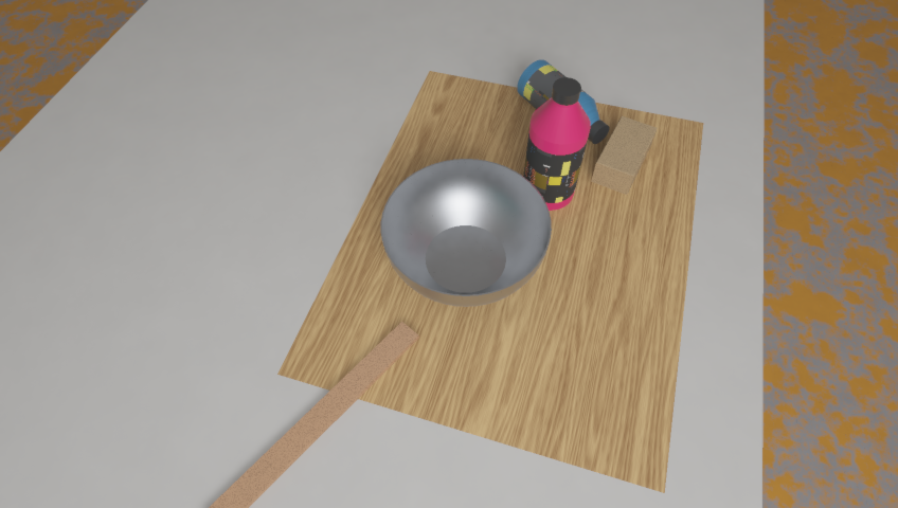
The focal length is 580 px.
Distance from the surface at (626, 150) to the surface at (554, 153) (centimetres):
14
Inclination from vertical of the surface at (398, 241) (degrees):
36
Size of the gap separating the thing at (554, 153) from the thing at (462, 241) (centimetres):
3
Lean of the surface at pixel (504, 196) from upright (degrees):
30
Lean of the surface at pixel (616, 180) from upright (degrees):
0
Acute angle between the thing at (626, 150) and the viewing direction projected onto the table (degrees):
31
